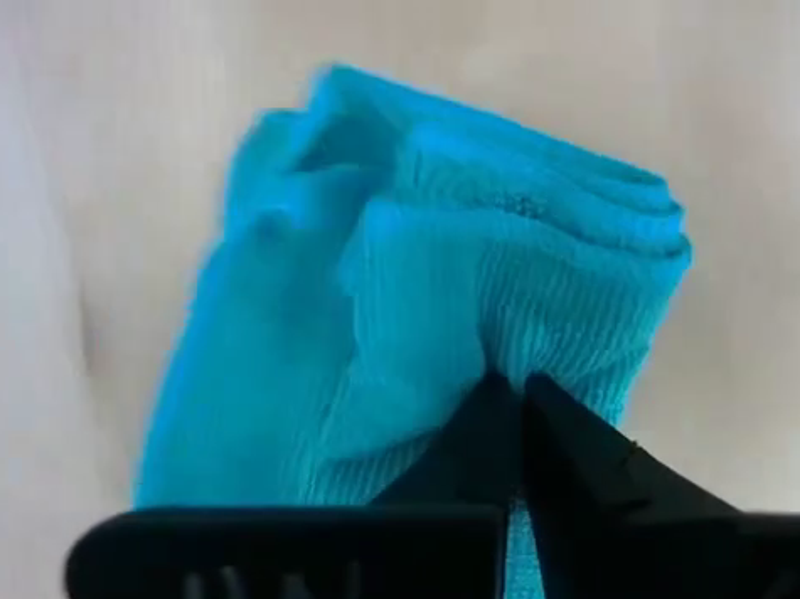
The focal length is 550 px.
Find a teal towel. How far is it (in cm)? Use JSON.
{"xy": [445, 249], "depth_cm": 10.5}
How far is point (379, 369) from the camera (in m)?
0.106
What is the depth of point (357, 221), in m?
0.107
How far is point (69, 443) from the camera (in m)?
0.129
